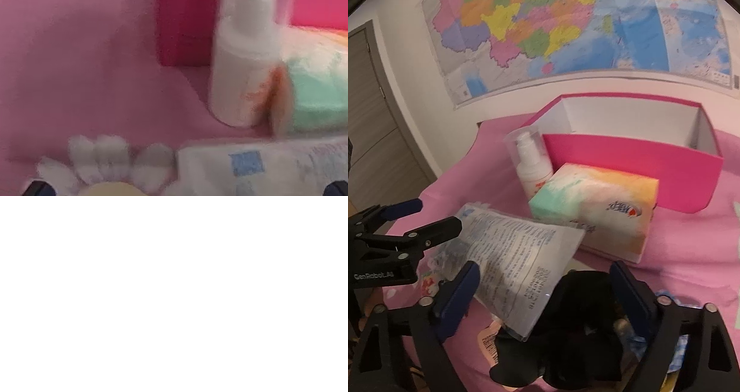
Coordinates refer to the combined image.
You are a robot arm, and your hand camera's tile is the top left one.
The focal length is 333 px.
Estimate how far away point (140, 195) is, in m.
0.199
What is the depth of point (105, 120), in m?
0.236
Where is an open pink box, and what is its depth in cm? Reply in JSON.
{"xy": [309, 13], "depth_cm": 23.3}
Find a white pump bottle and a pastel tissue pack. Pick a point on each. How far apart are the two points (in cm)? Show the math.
White pump bottle: pixel (250, 56), depth ≈ 19.4 cm
Pastel tissue pack: pixel (347, 83), depth ≈ 19.5 cm
Difference in the image plane ≈ 6.7 cm
Depth difference = 19.5 − 19.4 = 0.1 cm
Total distance = √(difference in the image plane² + depth difference²) = √(6.7² + 0.1²) = 6.7 cm
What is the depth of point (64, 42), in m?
0.300
